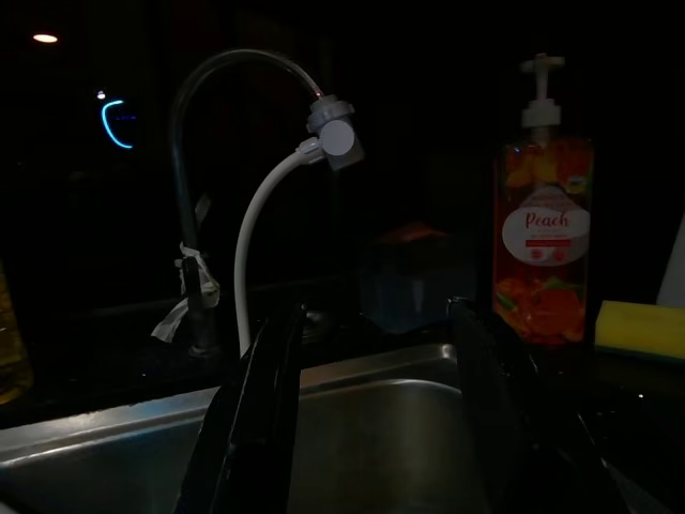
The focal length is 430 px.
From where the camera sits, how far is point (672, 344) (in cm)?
40.0

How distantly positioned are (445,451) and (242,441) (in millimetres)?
445

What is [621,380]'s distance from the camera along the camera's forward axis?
0.386 m

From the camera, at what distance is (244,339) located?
44.5cm

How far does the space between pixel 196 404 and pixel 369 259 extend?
0.817 ft

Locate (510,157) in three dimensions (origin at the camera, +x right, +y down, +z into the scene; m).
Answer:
(0.166, -0.091, 0.427)

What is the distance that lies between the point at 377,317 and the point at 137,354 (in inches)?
11.30

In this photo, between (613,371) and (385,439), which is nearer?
(613,371)

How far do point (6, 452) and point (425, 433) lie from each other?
0.405 meters

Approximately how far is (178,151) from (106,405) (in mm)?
265

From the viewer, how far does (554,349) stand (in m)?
0.448

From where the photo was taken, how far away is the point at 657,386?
0.374 meters

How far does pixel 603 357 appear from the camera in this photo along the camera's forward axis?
42.7 centimetres

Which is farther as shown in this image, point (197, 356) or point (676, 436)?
point (197, 356)

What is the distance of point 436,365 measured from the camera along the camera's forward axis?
1.631ft

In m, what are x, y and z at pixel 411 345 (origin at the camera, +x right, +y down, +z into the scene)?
(0.082, 0.114, 0.513)

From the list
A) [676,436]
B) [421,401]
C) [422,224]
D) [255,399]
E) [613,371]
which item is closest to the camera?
[255,399]

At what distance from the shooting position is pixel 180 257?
1.667ft

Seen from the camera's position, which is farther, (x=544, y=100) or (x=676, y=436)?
(x=544, y=100)

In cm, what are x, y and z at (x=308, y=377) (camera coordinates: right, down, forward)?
(-3.7, 14.0, 47.2)

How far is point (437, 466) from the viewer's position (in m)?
0.457

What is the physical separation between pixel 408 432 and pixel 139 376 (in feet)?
0.978

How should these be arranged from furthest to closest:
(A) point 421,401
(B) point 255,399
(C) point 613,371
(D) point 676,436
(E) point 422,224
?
(E) point 422,224 → (A) point 421,401 → (C) point 613,371 → (D) point 676,436 → (B) point 255,399
